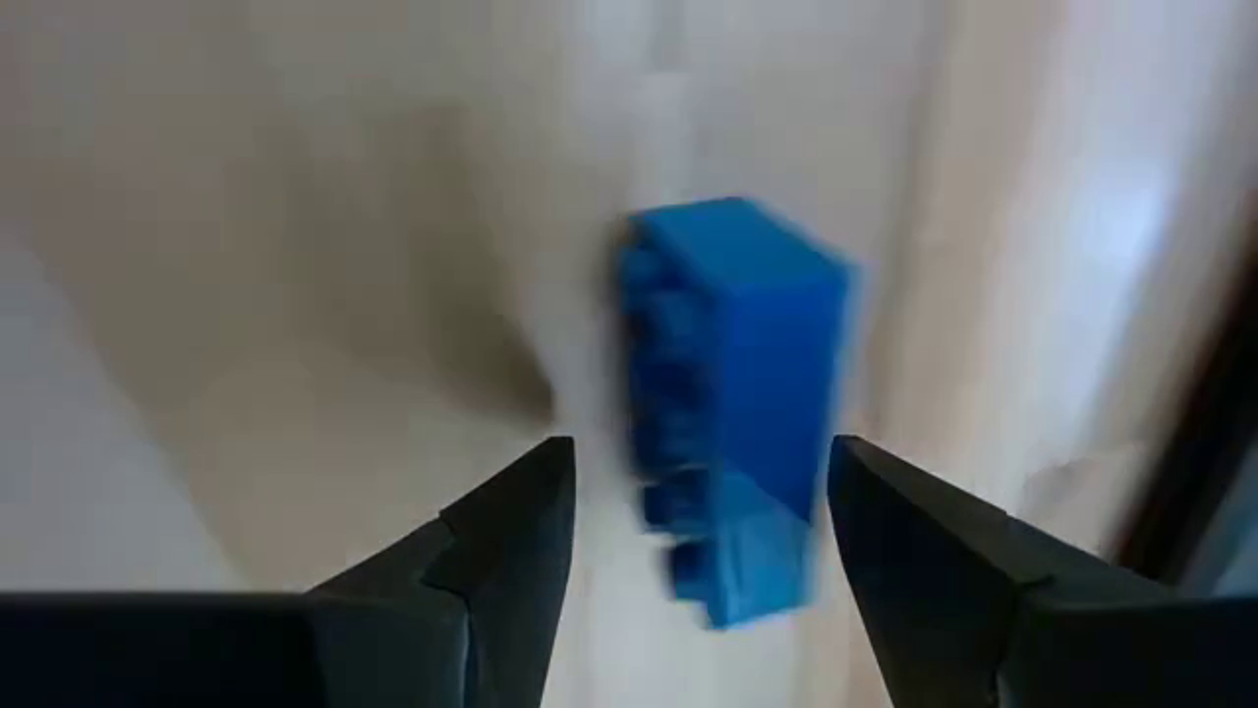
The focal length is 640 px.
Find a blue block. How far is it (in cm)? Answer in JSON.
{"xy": [732, 288], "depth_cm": 7.8}
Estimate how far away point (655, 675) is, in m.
0.166
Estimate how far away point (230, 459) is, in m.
0.100
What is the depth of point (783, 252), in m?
0.086
